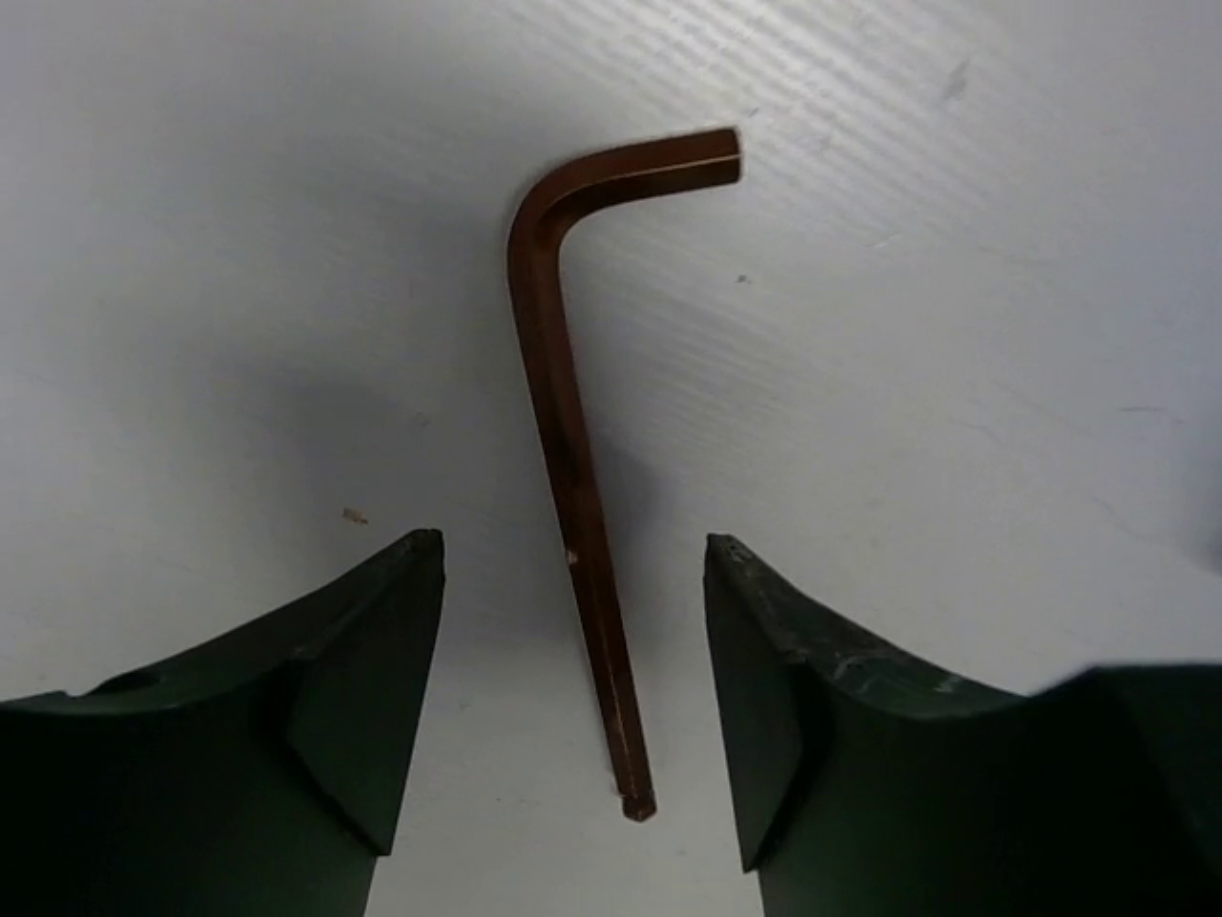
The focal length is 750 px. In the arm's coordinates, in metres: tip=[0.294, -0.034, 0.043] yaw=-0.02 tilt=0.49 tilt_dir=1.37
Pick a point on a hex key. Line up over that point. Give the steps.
Hex key: pixel (592, 182)
Spot straight below the gripper: (562, 486)
Error right in the picture ≈ 0.007 m
Error up in the picture ≈ 0.067 m
Picture right, in the arm's axes = (cos(yaw), sin(yaw)) = (cos(-0.02), sin(-0.02)) = (1.000, -0.020)
Picture up, in the arm's axes = (-sin(yaw), cos(yaw)) = (0.020, 1.000)
Move = error right × picture right + error up × picture up = 0.007 × (1.000, -0.020) + 0.067 × (0.020, 1.000) = (0.008, 0.067) m
Target = tip + move = (0.294, -0.034) + (0.008, 0.067) = (0.302, 0.033) m
Distance to move = √(0.008² + 0.067²) = 0.067 m
Lined up before the move (within 0.02 m)? 0.067 ≥ 0.02, so no
